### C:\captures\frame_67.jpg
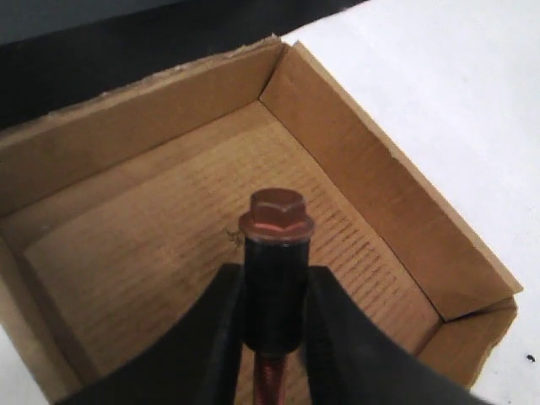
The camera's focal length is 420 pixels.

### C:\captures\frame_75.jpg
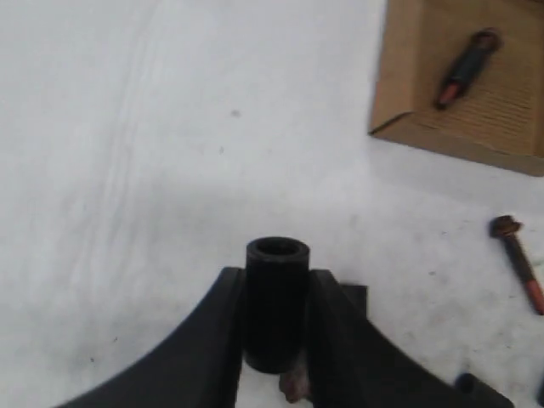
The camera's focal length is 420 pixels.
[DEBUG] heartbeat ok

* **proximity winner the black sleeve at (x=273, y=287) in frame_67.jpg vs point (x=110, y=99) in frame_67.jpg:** The black sleeve at (x=273, y=287) in frame_67.jpg
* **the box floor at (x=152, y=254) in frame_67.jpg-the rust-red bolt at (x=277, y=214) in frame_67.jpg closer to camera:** The rust-red bolt
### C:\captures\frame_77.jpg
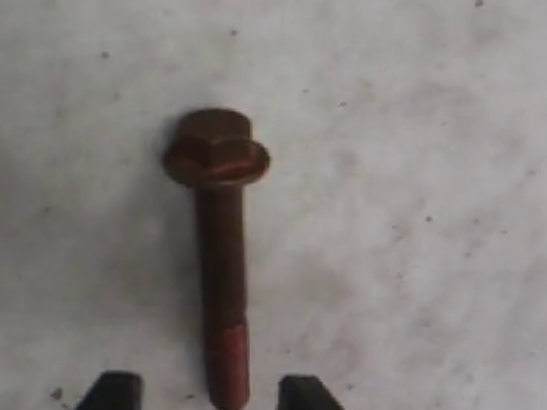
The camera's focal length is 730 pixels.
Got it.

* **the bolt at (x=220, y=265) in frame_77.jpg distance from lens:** 0.152 m
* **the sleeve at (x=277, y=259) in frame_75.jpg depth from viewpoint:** 0.103 m
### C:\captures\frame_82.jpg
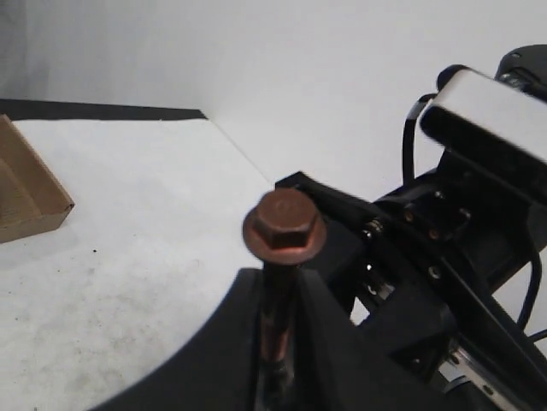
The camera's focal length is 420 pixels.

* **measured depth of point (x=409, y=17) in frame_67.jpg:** 0.312 m
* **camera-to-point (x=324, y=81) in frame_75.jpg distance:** 0.275 m
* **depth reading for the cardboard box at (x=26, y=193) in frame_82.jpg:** 0.488 m
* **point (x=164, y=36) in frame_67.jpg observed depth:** 0.224 m
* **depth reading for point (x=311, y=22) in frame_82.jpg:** 0.779 m
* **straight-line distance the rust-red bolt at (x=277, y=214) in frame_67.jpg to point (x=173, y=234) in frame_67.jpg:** 0.082 m
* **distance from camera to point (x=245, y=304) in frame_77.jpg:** 0.165 m
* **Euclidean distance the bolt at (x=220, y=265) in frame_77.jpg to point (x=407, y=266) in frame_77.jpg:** 0.073 m
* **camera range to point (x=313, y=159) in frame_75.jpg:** 0.264 m
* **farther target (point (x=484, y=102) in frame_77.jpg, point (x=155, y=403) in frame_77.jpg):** Point (x=484, y=102) in frame_77.jpg
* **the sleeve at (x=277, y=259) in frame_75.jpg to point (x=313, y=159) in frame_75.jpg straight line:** 0.167 m
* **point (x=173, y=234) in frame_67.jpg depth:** 0.173 m
